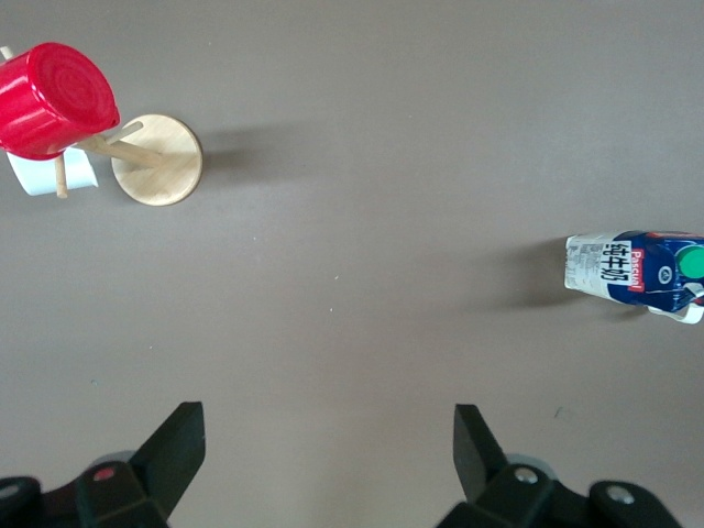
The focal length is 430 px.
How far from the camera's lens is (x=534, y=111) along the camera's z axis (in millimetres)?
581

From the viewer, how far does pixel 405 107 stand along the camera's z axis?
58.4 cm

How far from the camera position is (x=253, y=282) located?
0.62 meters

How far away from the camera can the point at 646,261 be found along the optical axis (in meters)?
0.45

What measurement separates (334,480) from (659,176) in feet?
2.12

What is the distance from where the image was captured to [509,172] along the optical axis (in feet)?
1.94

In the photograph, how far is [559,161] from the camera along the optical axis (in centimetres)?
58.8

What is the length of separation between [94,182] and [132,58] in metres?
0.22

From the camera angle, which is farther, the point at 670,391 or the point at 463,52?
the point at 670,391

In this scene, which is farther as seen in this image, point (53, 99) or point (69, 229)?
point (69, 229)

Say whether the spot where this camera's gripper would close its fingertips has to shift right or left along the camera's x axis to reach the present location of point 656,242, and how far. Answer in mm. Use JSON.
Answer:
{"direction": "right", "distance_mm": 320}

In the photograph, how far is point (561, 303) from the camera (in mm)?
613

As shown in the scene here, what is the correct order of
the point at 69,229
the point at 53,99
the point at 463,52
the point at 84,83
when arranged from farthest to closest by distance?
the point at 69,229 > the point at 463,52 > the point at 84,83 > the point at 53,99

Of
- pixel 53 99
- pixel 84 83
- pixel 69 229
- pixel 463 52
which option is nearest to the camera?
pixel 53 99

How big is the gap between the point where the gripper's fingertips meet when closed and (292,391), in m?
0.50

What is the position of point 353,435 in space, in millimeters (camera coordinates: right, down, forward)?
(-3, 252, 644)

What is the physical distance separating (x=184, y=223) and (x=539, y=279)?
20.31 inches

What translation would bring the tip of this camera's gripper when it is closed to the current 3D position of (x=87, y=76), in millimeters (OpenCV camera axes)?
(-197, -211, 162)

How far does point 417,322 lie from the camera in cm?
62.0

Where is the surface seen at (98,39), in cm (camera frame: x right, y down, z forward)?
(-35.3, -31.6, 58.1)

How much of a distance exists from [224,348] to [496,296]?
0.41 m

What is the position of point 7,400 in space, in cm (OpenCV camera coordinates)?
(-53.4, 20.3, 64.9)

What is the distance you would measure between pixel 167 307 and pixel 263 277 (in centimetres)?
15.0

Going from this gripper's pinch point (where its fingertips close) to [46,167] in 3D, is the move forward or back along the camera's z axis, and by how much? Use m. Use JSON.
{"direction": "forward", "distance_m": 0.272}

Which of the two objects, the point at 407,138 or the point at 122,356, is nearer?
the point at 407,138

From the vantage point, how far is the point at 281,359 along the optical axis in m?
0.63

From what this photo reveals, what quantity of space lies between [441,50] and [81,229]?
568 millimetres
